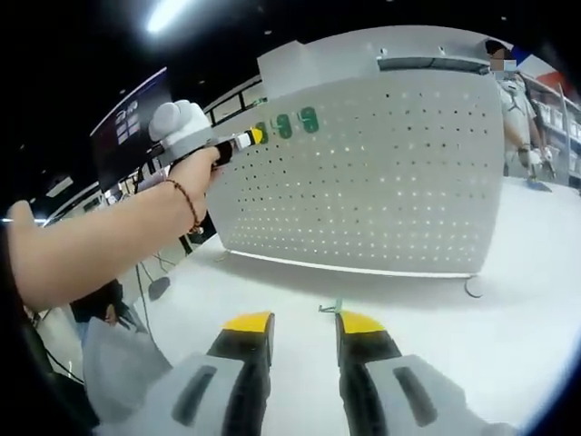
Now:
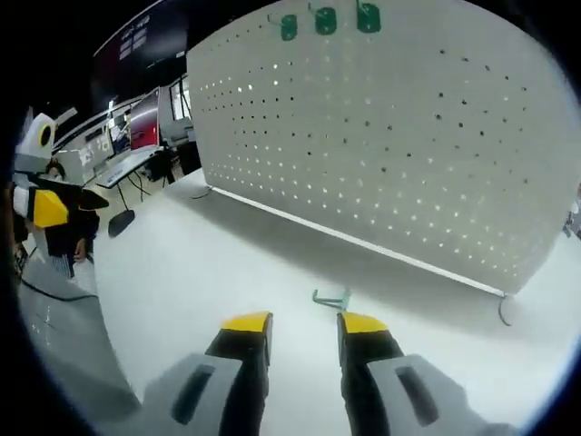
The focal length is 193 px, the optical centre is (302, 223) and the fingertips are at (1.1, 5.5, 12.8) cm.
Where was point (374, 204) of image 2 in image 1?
[356, 233]
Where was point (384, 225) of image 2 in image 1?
[368, 244]
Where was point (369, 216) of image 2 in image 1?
[355, 241]
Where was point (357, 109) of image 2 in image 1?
[329, 173]
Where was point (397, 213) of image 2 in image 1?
[373, 234]
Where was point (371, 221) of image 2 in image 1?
[358, 244]
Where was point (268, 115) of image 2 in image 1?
[263, 187]
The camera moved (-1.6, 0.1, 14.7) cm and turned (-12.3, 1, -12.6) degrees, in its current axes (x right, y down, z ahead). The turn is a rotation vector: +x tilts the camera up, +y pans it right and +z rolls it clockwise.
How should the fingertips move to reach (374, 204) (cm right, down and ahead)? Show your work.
Match in image 1: (356, 233)
Lens distortion: too large to triangulate
Depth ~ 23.8 cm
Right of the camera ~ 9.4 cm
Down from the camera ~ -2.4 cm
From the fingertips = (right, down, depth) - fingertips = (9.4, -2.4, 23.8) - (1.1, 5.5, 12.8) = (8.3, -7.9, 11.0) cm
Between the fingers? no
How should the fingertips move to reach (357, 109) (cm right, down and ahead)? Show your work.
Match in image 1: (329, 173)
Lens distortion: too large to triangulate
Depth ~ 18.3 cm
Right of the camera ~ 6.2 cm
Down from the camera ~ -12.8 cm
From the fingertips = (right, down, depth) - fingertips = (6.2, -12.8, 18.3) - (1.1, 5.5, 12.8) = (5.1, -18.3, 5.5) cm
Between the fingers? no
